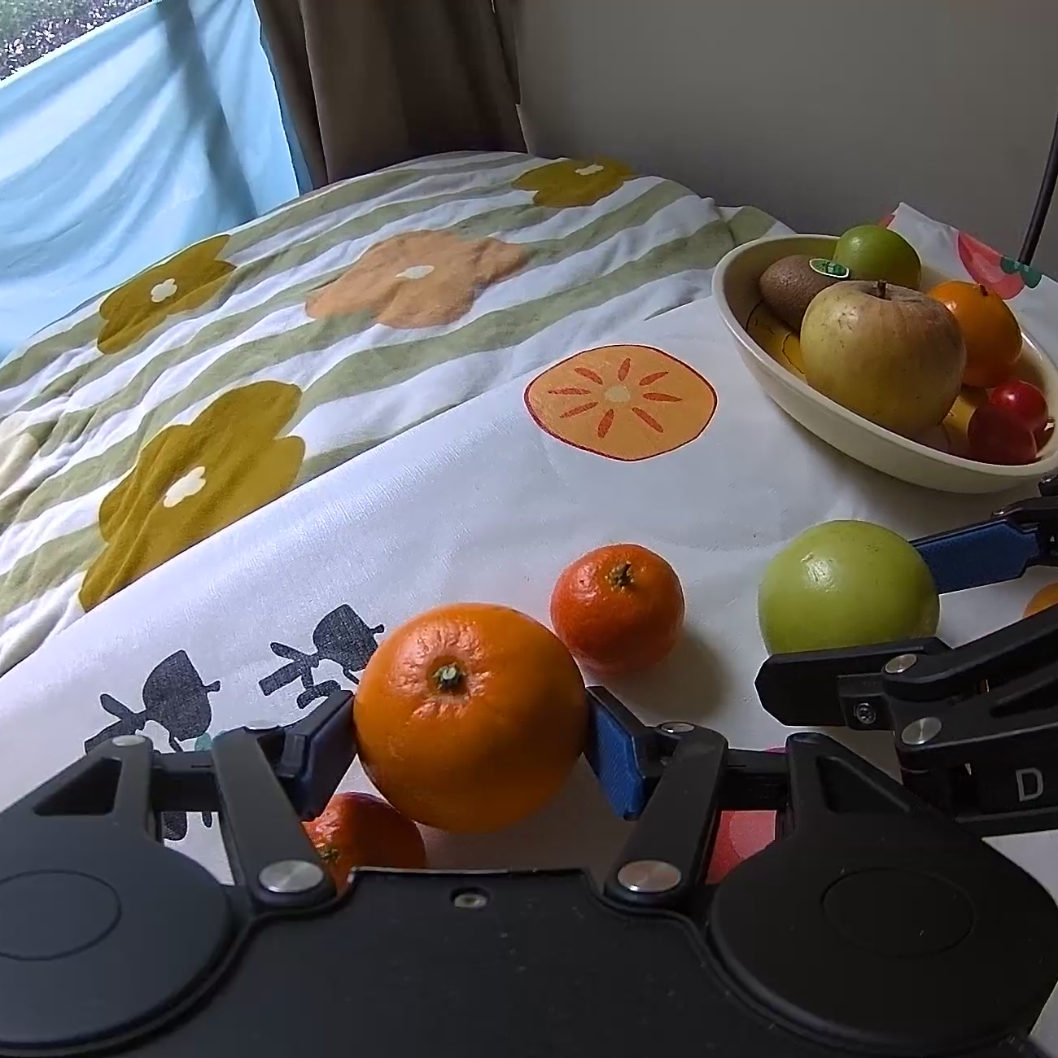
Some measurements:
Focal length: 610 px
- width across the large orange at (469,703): 0.051 m
